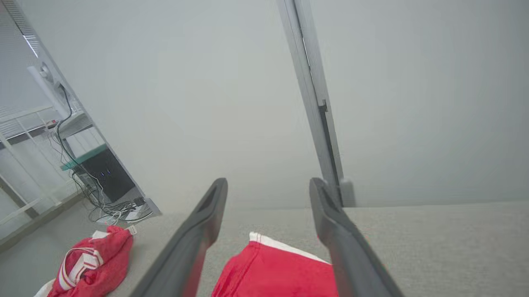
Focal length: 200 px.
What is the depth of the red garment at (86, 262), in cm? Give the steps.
Physical span ~ 12.0 cm
Edges: (66, 253), (123, 279)
Span in pixels = sqrt((123 - 66)**2 + (279 - 253)**2) = 63 px
Distance = focal length * physical span / span in pixels = 200 * 12.0 / 63 = 38.1 cm
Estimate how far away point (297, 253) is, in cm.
24.5
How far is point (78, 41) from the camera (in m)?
0.716
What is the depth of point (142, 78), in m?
0.711
